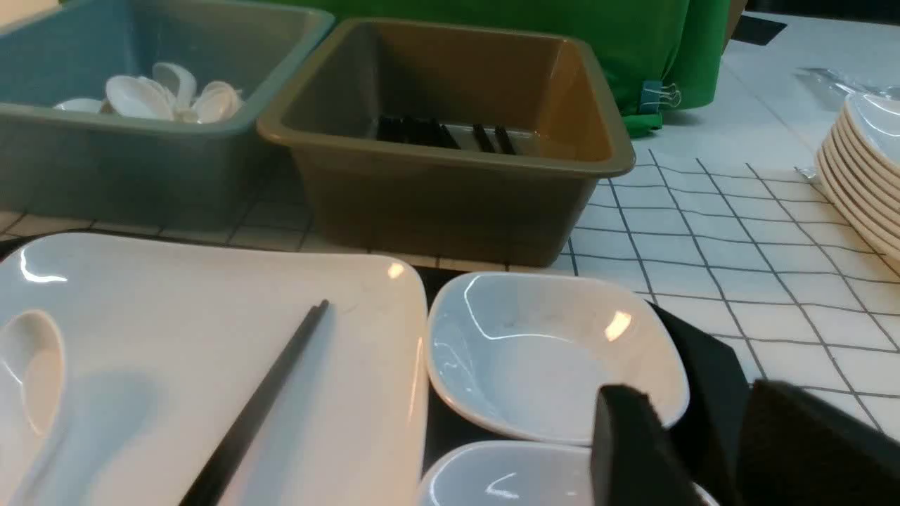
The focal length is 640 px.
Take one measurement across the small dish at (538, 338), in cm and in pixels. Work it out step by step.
Actual size ≈ 13.1 cm
Opposite edges: (426, 347), (684, 371)
Size in the image = √((684 - 426)² + (371 - 347)²) = 259 px
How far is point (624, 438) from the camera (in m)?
0.093
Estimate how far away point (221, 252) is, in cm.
39.3
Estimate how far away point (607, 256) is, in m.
0.471
